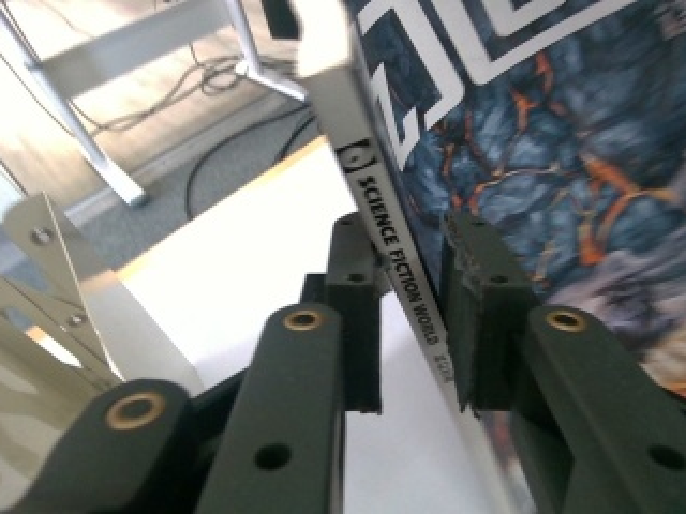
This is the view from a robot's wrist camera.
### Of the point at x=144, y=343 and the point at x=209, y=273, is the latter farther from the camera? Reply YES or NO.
YES

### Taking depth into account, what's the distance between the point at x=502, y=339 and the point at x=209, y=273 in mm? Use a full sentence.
In the real scene, the point at x=502, y=339 and the point at x=209, y=273 are separated by 366 millimetres, point to point.

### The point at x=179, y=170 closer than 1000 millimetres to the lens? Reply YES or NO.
NO

